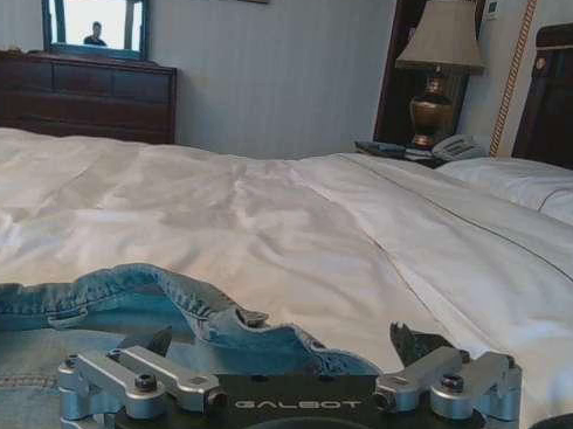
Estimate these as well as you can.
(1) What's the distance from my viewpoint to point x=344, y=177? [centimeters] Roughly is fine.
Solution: 122
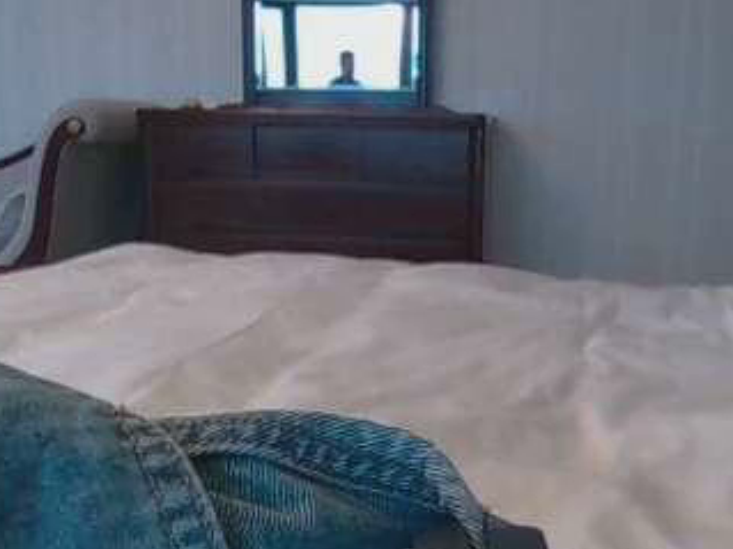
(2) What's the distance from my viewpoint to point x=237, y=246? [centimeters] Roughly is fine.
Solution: 311
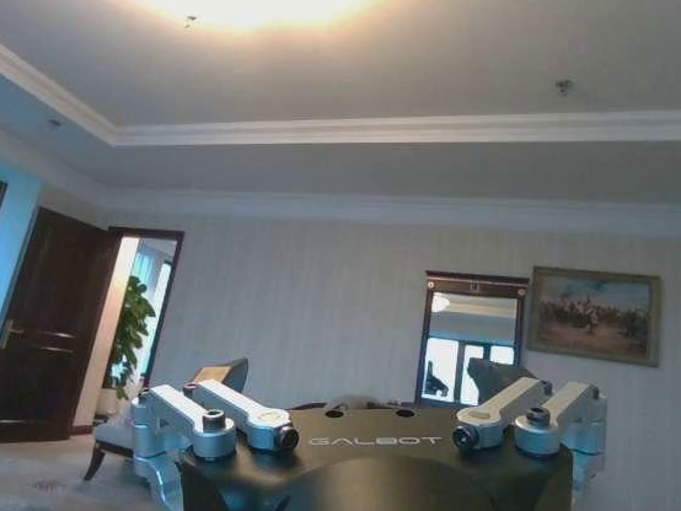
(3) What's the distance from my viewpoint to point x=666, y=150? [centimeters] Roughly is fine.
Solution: 273
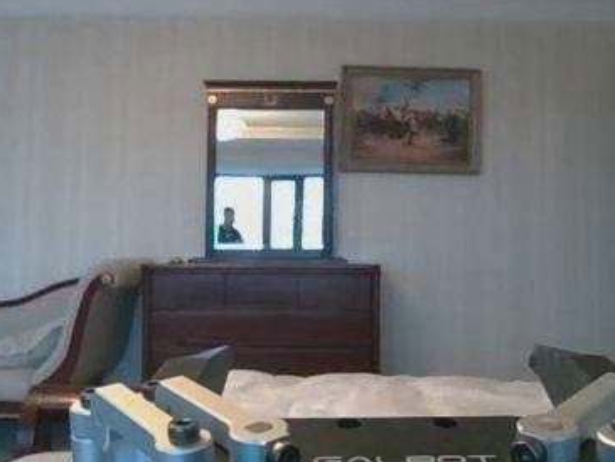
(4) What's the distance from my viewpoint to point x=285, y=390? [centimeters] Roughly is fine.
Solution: 158
